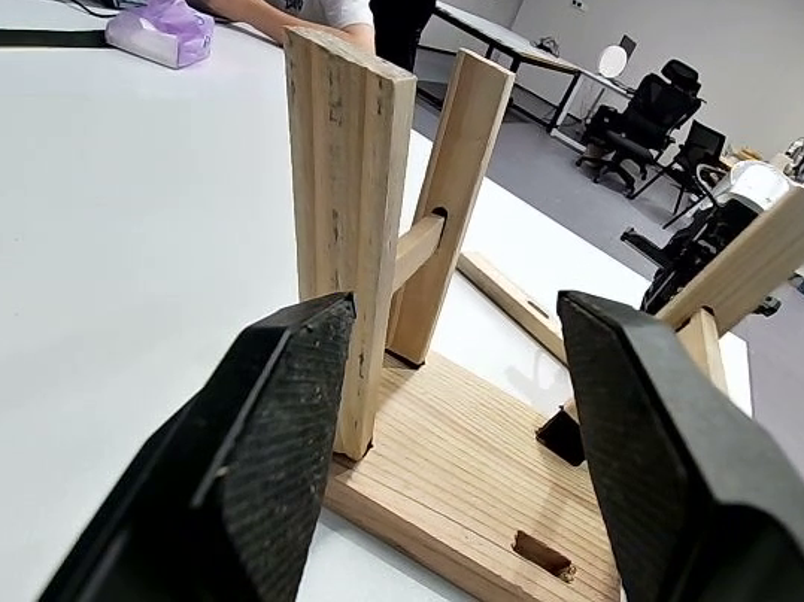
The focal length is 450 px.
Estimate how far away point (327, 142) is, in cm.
14.1
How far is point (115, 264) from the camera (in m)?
0.33
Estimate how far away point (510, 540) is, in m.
0.27
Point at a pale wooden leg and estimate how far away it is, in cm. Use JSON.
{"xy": [481, 87], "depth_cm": 26.2}
